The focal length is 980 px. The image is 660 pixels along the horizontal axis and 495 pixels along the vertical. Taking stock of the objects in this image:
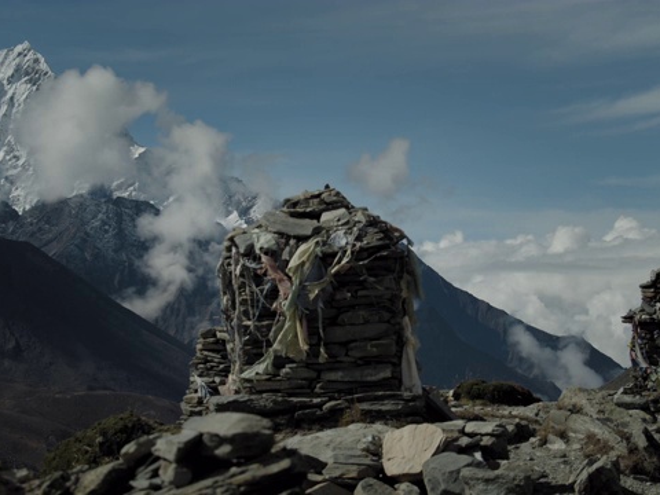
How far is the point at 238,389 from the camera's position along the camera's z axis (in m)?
20.9

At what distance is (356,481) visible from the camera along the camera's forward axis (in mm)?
14177

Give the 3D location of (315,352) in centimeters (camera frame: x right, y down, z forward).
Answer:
(-29, 213, 1992)

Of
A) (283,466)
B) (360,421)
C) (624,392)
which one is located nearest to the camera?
(283,466)

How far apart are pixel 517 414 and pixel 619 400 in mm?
5930

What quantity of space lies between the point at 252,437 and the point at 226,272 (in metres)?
9.81

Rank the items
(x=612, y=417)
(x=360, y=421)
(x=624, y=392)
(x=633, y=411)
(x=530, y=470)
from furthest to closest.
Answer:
(x=624, y=392)
(x=633, y=411)
(x=612, y=417)
(x=360, y=421)
(x=530, y=470)

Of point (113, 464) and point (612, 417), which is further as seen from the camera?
point (612, 417)

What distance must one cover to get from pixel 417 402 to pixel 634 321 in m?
19.9

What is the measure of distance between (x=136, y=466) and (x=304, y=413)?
625 centimetres

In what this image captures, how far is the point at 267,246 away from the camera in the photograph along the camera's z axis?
67.7 ft

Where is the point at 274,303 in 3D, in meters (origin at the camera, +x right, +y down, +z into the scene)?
(-1.16, 1.16, 20.53)

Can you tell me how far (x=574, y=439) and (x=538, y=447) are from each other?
1.30 metres

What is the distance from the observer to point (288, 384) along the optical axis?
19851mm

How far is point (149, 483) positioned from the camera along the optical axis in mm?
12535

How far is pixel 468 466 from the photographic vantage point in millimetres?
14015

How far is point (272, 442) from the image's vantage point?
12.9 metres

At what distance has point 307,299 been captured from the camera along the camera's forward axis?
1982 cm

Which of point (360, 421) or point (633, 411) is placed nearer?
point (360, 421)

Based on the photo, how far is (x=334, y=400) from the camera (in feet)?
63.4

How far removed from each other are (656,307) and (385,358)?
20.4 meters

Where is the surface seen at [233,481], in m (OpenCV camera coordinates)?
(-1.19, 2.87, 12.03)

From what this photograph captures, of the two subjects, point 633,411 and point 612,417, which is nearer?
point 612,417
